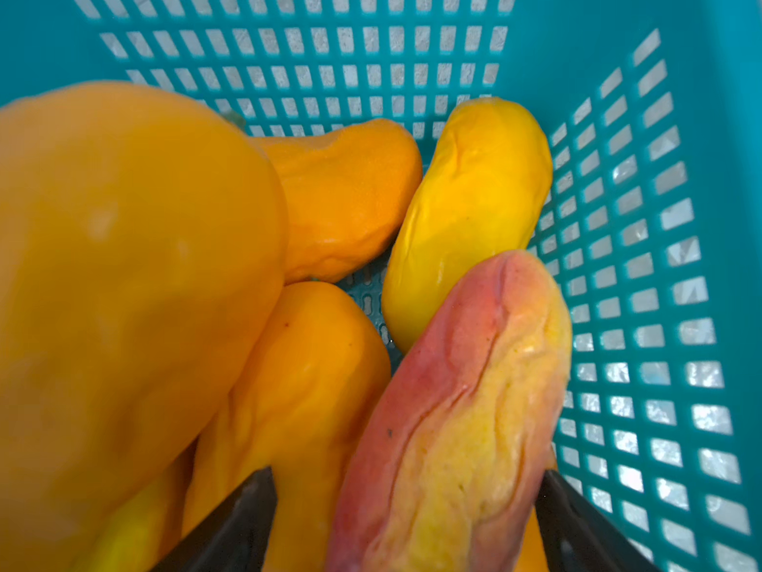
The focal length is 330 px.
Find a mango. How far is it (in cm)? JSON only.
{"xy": [453, 453], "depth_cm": 7.1}
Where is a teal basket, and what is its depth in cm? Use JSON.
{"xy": [710, 439], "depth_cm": 8.7}
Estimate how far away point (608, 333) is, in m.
0.120
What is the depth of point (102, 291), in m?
0.062
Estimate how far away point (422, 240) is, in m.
0.129
